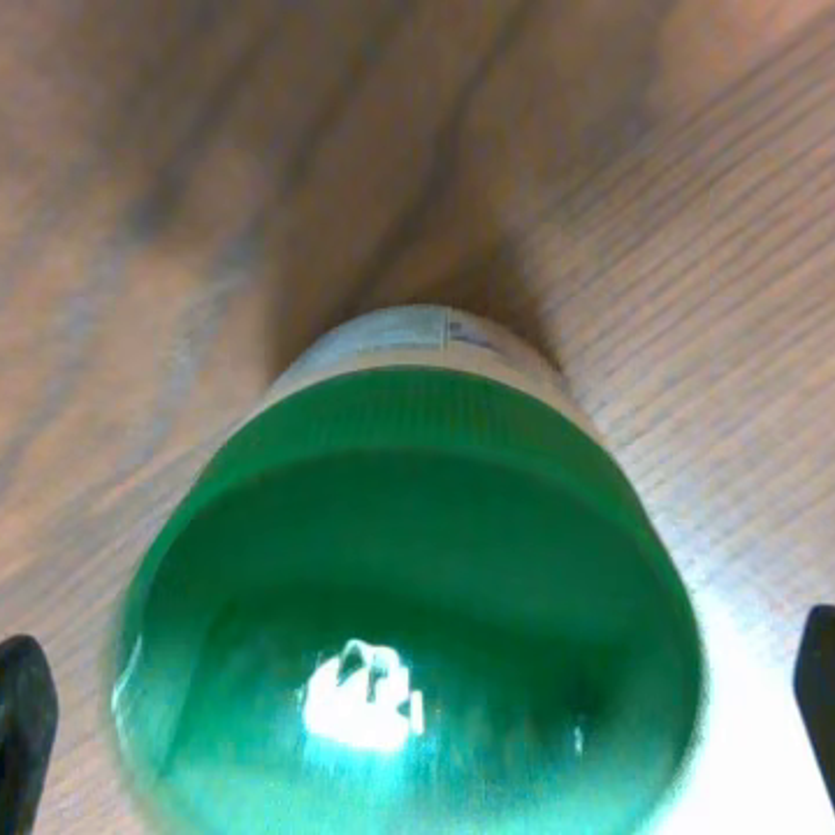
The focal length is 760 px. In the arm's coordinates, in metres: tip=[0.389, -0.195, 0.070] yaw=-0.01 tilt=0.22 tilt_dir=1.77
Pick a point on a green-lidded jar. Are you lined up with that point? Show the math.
Green-lidded jar: pixel (409, 645)
Spot straight below the gripper: (404, 690)
Gap right in the image ≈ 0.002 m
Gap up in the image ≈ 0.016 m
Image right, in the arm's axes = (cos(yaw), sin(yaw)) = (cos(-0.01), sin(-0.01)) = (1.000, -0.010)
Image up, in the arm's axes = (-sin(yaw), cos(yaw)) = (0.010, 1.000)
Move = gap right · image right + gap up · image up = 0.002 · (1.000, -0.010) + 0.016 · (0.010, 1.000) = (0.002, 0.016) m
New position = tip + move = (0.389, -0.195) + (0.002, 0.016) = (0.391, -0.179) m
Distance to move = √(0.002² + 0.016²) = 0.016 m
Lined up (within 0.02 m)? 0.016 < 0.02, so yes
